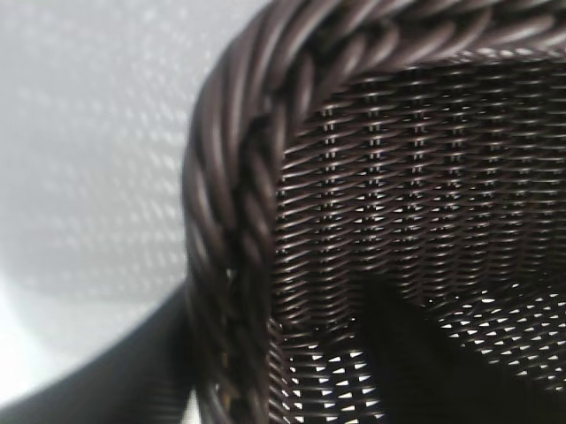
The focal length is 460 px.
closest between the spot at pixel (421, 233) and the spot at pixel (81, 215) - The spot at pixel (81, 215)
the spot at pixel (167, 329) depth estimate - 9.0 cm
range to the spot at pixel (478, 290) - 24.6 cm
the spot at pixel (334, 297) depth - 23.8 cm
